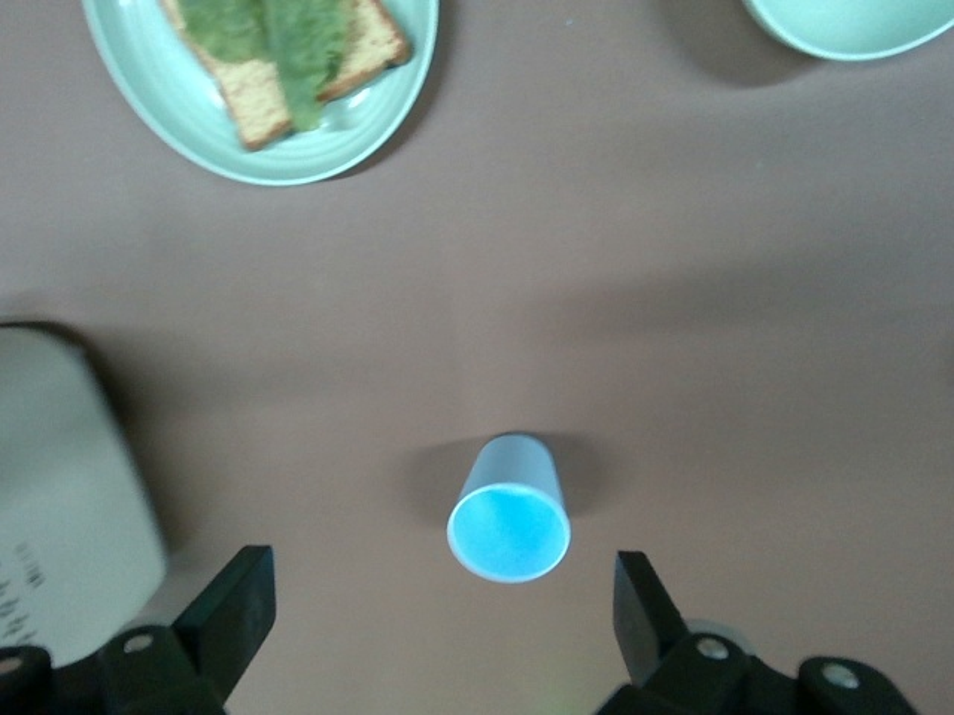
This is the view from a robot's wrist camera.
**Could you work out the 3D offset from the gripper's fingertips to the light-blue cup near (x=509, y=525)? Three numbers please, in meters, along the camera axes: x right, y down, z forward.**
[0.030, 0.055, 0.255]

